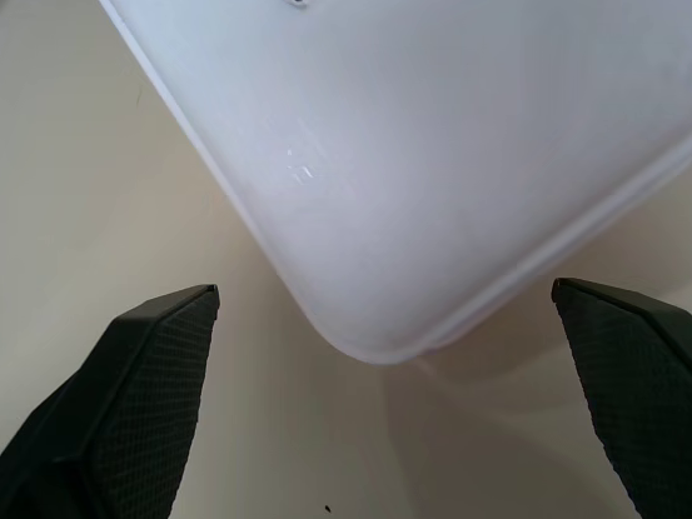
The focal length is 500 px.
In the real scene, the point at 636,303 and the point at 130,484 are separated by 7.8 centimetres, point to point.
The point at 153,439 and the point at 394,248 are 5.6 centimetres apart.
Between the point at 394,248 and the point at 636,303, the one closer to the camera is the point at 636,303.
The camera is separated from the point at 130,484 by 6.4 centimetres.
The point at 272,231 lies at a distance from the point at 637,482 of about 8.6 centimetres.
